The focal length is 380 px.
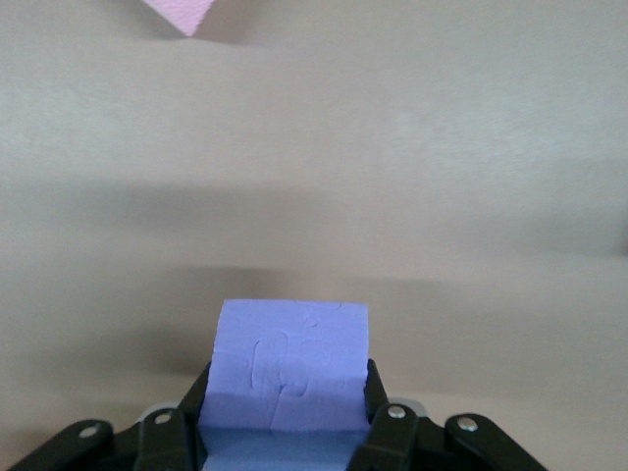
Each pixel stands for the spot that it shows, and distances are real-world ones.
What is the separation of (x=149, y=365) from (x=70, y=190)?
13.8 cm

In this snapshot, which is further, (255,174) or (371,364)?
(255,174)

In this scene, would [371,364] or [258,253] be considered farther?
[258,253]

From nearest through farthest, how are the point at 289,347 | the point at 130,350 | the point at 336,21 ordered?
1. the point at 289,347
2. the point at 336,21
3. the point at 130,350

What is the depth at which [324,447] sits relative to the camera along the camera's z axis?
12.1cm

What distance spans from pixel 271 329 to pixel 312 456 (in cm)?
4.7

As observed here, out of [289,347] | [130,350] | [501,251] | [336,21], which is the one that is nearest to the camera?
[289,347]

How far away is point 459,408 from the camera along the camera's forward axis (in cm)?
28.3

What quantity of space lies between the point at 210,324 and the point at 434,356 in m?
0.165

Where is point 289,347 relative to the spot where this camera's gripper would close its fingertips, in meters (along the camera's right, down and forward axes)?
(0.001, -0.018, -0.022)

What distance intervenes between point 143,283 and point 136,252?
23mm

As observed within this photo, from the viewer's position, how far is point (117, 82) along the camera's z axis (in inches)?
9.76

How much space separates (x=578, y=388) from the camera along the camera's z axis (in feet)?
0.912

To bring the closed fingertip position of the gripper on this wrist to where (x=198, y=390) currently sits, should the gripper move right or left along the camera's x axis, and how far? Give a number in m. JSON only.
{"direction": "left", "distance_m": 0.030}

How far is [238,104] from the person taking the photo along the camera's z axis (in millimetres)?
249

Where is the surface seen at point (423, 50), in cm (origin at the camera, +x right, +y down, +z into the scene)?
(6.8, -11.9, 24.1)

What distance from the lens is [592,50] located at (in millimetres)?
239

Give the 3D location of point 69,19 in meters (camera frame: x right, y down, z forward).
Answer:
(-0.158, -0.139, 0.240)

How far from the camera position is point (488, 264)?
10.38 inches

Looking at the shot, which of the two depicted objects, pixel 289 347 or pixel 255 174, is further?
pixel 255 174

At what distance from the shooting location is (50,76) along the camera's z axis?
246 mm

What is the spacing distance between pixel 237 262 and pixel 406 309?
124mm

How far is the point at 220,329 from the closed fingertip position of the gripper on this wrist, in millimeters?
39

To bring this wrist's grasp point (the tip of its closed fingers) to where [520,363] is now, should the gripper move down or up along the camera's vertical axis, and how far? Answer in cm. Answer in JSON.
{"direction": "down", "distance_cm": 3.3}

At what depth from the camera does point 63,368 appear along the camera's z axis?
286mm

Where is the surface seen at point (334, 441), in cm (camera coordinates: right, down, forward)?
(0.6, 6.5, 12.0)

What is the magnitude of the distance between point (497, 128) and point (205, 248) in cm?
21.4
